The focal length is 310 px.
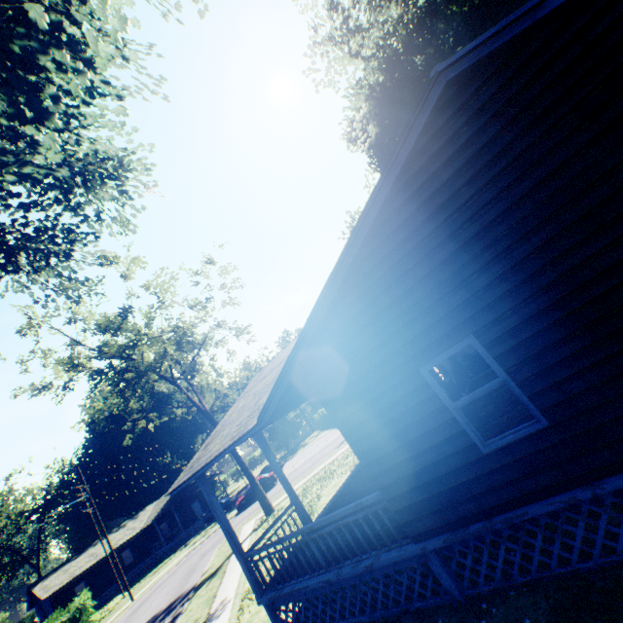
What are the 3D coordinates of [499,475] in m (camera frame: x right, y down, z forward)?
(2.92, 2.54, 4.83)

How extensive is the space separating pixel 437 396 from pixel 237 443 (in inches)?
176

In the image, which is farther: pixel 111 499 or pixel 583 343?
pixel 111 499

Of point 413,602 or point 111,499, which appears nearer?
point 413,602

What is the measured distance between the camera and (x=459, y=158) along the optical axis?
471cm

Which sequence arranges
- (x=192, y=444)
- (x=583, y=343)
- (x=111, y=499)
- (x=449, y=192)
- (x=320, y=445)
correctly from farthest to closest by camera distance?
(x=192, y=444)
(x=111, y=499)
(x=320, y=445)
(x=449, y=192)
(x=583, y=343)

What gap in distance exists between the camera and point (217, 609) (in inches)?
468

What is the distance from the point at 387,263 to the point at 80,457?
242ft

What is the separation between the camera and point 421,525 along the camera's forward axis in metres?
5.55

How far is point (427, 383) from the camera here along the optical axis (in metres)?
5.26

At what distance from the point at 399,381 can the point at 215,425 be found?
2096cm

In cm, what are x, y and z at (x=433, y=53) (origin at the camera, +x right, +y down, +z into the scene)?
(645, -1365, 1645)

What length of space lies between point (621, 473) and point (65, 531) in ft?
329

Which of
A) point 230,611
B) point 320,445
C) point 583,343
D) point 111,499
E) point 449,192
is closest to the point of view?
point 583,343

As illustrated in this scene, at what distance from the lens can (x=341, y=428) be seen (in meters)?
6.19

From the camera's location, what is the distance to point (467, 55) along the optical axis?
4102 mm

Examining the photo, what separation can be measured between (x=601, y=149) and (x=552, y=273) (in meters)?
1.59

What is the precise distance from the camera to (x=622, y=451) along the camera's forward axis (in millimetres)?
4078

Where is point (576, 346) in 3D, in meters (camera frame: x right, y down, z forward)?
(3.59, 0.47, 4.21)

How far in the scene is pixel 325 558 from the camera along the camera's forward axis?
7648mm

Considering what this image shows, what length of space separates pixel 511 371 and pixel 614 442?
1.42 m

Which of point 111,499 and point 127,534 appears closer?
point 127,534

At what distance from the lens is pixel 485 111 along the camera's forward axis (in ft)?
14.8
